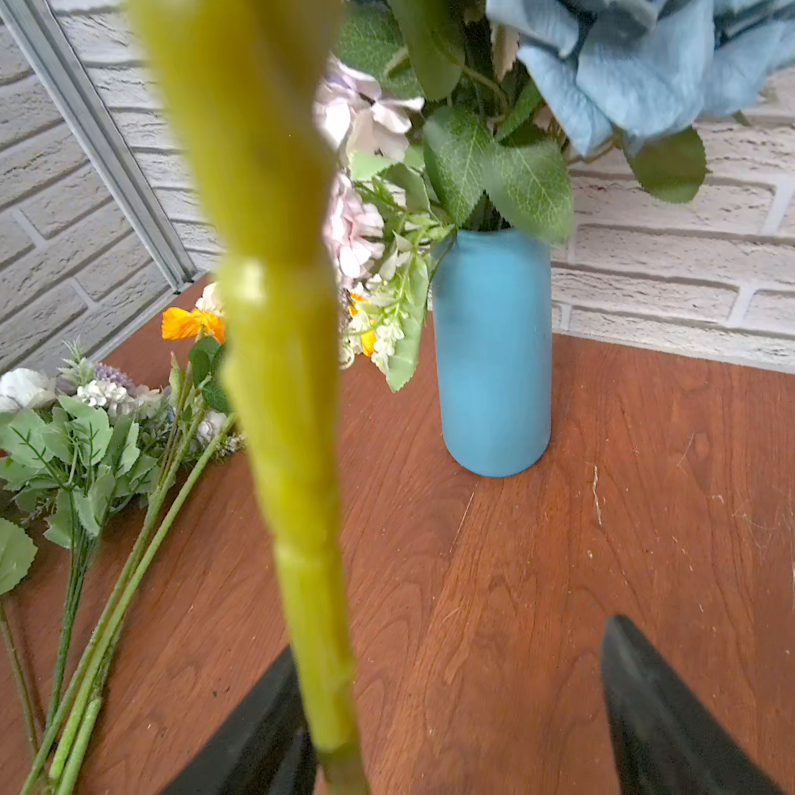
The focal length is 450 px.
1. Suppose a light puff of air blows the blue vase slightly toward the camera's right. Do the blue vase and the white flower seen at (24,387) end up further apart or closer together?
A: further apart
B: closer together
A
2. If a robot used the blue vase's position as its estimate of where the white flower seen at (24,387) is, which way would that estimate be off in the image, right or left?
A: left
B: right
B
